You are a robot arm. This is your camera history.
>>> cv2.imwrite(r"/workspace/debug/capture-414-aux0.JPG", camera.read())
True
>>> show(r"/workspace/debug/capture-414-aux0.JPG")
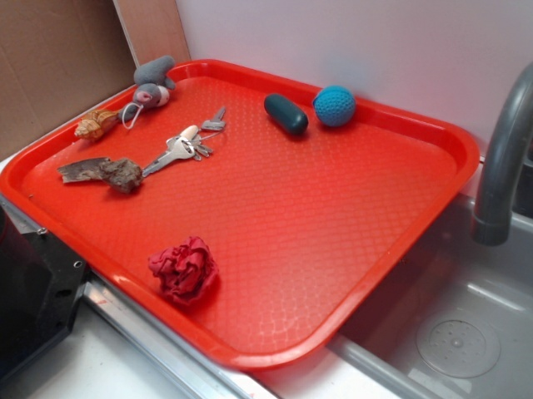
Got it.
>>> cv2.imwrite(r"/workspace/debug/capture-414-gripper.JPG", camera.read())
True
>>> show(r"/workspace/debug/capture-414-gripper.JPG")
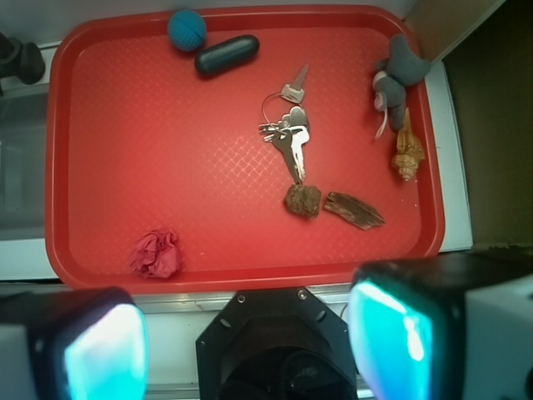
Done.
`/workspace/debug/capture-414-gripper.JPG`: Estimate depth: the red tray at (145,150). It's roughly 30.1 cm from the lens.
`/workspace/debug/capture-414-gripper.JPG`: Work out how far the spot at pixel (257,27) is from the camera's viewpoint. Depth: 32.2 cm.
